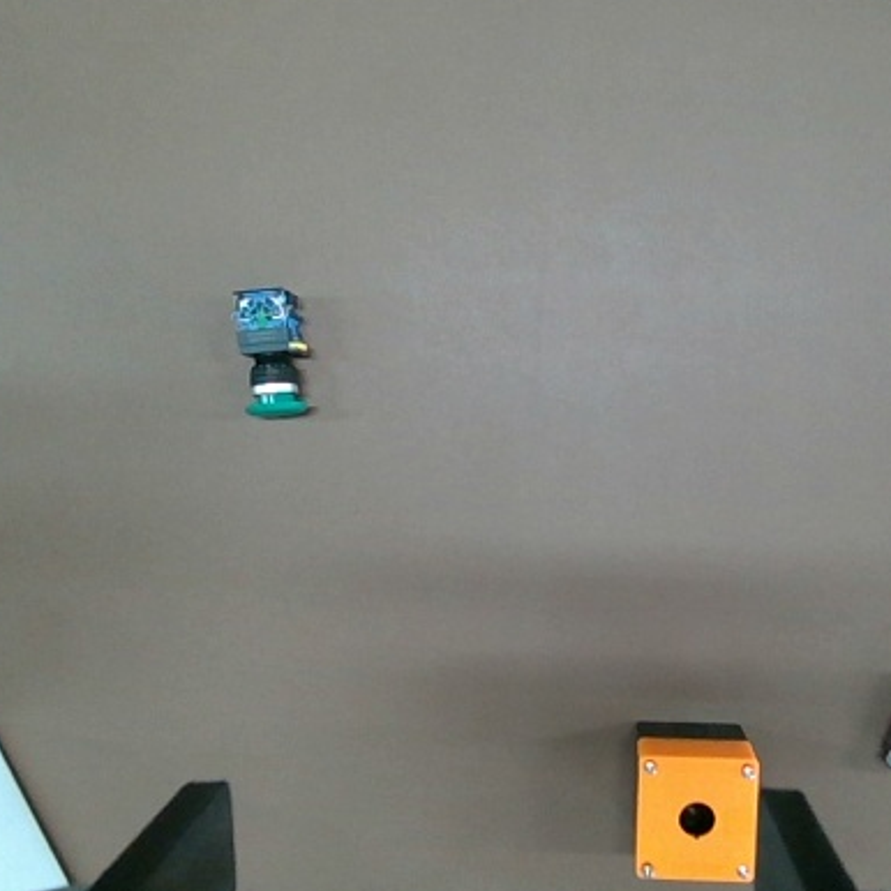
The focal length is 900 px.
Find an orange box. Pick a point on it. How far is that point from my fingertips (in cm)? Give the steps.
Where the fingertips would meet: pixel (503, 811), depth ≈ 16.4 cm
Orange box: pixel (698, 772), depth ≈ 53.9 cm
Forward = object depth - fingertip depth = 53.9 - 16.4 = 37.5 cm
Right of the fingertips ≈ 9.3 cm
Down from the fingertips ≈ 11.3 cm
Straight-line distance = sqrt(forward^2 + right^2 + down^2) = sqrt(37.5^2 + 9.3^2 + 11.3^2) = 40.3 cm
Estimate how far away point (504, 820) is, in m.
0.612
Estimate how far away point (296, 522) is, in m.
0.599
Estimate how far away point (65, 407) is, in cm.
59.9
